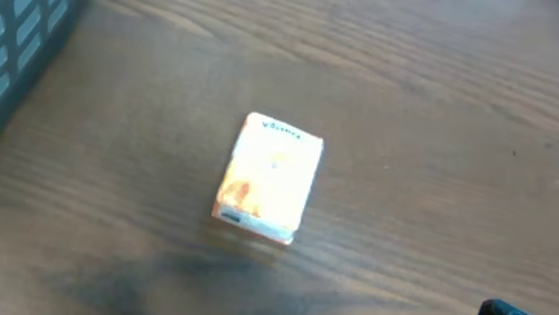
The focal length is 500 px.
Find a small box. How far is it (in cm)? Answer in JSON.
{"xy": [266, 186], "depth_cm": 30.6}
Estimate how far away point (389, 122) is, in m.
0.383
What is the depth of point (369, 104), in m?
0.390
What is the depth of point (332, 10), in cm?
43.9
